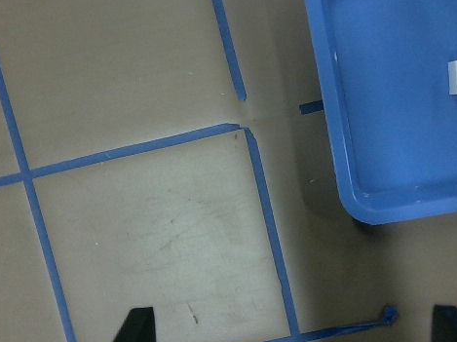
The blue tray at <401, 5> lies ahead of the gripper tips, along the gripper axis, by 30.8 cm.
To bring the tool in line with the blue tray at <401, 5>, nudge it right.
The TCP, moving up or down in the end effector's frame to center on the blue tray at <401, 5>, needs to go 16.9 cm up.
